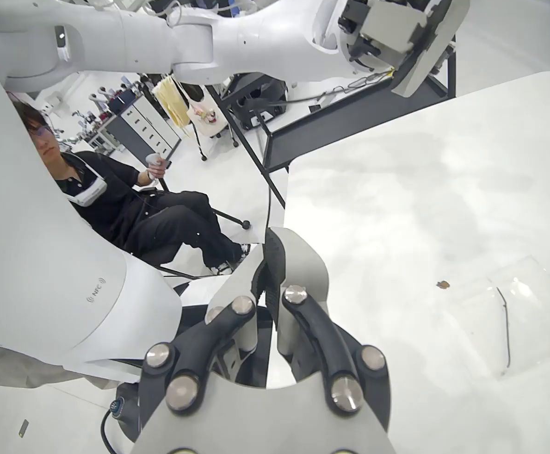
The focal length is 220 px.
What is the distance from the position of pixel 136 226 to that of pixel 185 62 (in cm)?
67.6

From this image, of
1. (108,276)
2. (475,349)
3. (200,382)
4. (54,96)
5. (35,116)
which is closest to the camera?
(200,382)

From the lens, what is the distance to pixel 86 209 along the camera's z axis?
805mm

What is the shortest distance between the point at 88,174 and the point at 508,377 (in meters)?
1.142

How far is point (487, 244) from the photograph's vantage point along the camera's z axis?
286mm

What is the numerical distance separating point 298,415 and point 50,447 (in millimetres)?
1809

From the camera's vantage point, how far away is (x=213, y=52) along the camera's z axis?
0.369 m

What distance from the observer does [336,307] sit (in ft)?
1.065

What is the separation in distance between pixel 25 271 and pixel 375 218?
47.6cm

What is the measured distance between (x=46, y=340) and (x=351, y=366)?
0.413m

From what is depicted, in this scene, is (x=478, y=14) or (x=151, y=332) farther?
(x=478, y=14)

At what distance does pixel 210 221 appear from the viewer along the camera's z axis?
2.995ft

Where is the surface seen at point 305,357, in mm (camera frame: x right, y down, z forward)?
(9, 43, 74)

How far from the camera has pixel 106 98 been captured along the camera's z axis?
8.370 feet

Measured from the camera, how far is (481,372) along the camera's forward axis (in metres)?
0.218

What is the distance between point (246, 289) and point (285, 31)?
350 millimetres

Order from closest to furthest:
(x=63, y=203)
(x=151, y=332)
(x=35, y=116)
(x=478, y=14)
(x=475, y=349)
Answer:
1. (x=475, y=349)
2. (x=63, y=203)
3. (x=151, y=332)
4. (x=35, y=116)
5. (x=478, y=14)

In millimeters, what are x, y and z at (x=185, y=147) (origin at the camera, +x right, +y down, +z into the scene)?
(-793, -677, 1969)

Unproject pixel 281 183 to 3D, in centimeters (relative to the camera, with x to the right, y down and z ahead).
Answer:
(2.6, -23.7, 128.5)

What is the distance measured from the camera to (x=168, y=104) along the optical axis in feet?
4.913

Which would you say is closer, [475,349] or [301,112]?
[475,349]

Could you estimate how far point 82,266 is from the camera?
0.994 feet

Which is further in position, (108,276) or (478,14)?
(478,14)
